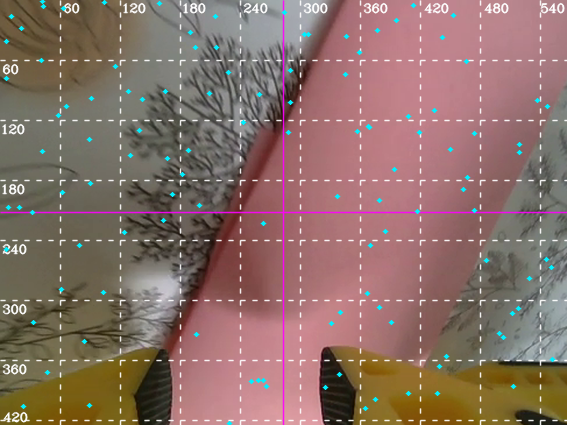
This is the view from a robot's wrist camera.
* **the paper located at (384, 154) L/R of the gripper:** Right
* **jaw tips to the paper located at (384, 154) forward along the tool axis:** 38mm
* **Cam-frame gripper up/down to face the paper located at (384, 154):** Up
